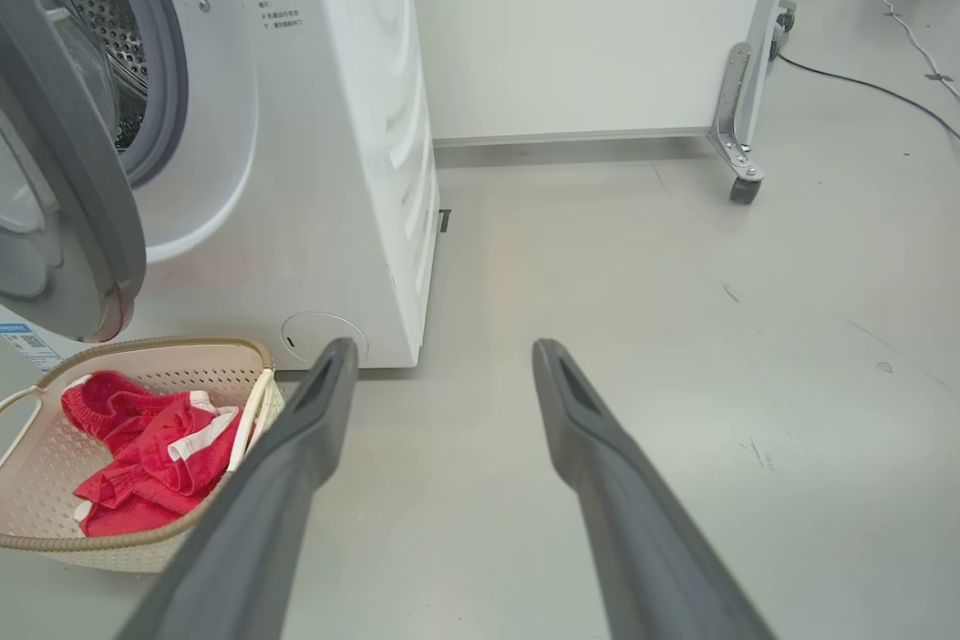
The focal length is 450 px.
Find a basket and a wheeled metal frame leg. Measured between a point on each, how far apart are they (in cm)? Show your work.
Basket: at (19, 501), depth ≈ 42.9 cm
Wheeled metal frame leg: at (748, 173), depth ≈ 77.0 cm
Gap in the image plane ≈ 105.4 cm
Depth gap = 77.0 − 42.9 = 34.1 cm
Straight-line distance = √(gap in the image plane² + depth gap²) = √(105.4² + 34.1²) = 110.8 cm
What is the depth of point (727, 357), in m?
0.566
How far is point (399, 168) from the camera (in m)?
0.512
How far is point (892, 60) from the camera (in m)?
1.190
